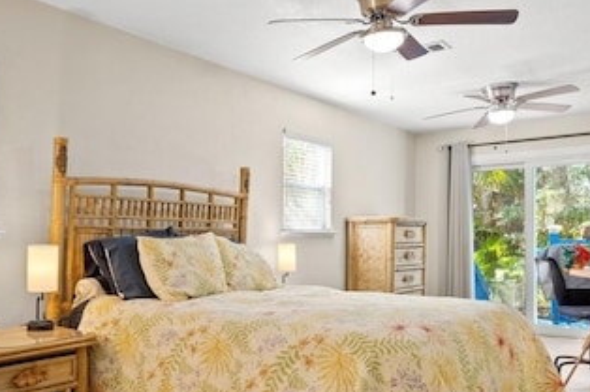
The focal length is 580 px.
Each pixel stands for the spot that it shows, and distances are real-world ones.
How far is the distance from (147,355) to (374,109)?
424 centimetres

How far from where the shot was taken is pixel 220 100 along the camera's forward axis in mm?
4675

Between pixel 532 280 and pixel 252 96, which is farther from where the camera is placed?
pixel 532 280

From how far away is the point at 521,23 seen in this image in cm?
394

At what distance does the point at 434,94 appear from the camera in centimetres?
563

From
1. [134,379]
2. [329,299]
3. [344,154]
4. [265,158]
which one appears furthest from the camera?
[344,154]

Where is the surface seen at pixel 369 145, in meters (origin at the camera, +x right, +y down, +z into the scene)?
(0.81, -0.54, 6.73)

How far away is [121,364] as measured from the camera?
8.96 feet

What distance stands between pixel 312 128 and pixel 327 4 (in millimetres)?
2274

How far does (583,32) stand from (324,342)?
10.1 ft

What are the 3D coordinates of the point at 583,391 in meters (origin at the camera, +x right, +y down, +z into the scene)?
(2.16, 1.49, 4.42)

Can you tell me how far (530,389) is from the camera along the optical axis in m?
2.86

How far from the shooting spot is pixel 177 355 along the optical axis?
2.56 m

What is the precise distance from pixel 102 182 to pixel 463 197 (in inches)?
194

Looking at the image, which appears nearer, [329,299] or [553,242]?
[329,299]

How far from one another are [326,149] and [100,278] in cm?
321

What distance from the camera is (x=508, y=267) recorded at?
723 centimetres

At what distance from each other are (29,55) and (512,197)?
228 inches

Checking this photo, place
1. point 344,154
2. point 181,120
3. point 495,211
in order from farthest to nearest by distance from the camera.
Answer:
point 495,211 → point 344,154 → point 181,120

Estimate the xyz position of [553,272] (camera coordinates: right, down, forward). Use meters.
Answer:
(2.28, 0.71, 5.32)

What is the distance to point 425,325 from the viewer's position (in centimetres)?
231

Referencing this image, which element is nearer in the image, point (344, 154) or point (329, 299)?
point (329, 299)

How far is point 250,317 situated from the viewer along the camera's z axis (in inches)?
99.4
